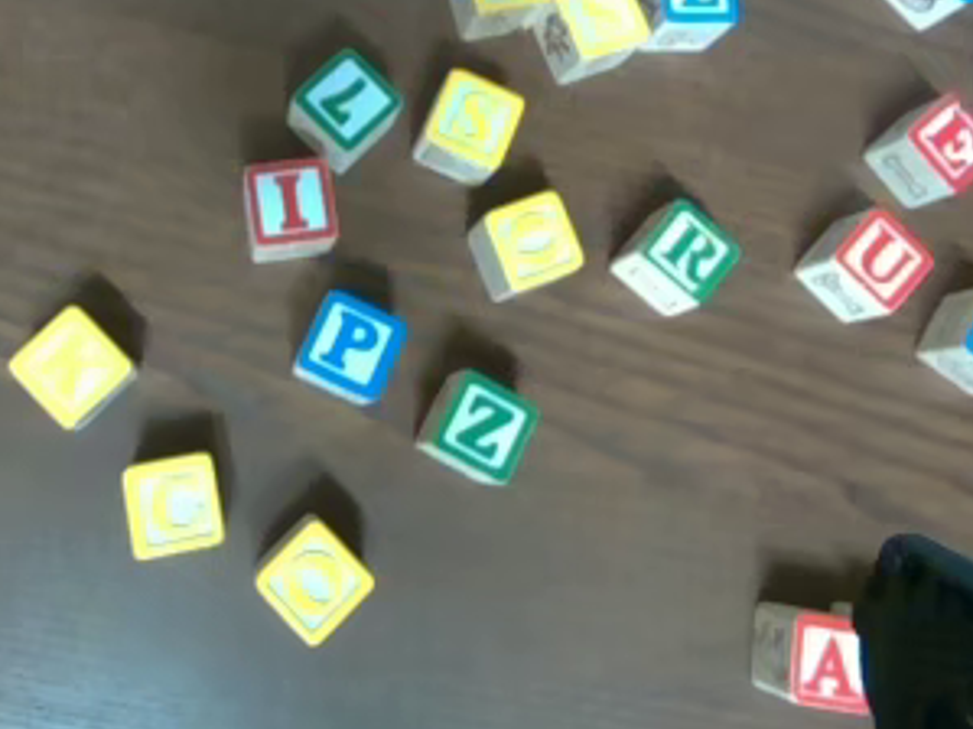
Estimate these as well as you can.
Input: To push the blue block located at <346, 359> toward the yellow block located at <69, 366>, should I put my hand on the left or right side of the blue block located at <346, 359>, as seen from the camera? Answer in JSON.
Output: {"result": "right"}
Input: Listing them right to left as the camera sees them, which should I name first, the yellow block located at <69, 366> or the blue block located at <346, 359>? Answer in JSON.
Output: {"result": "the blue block"}
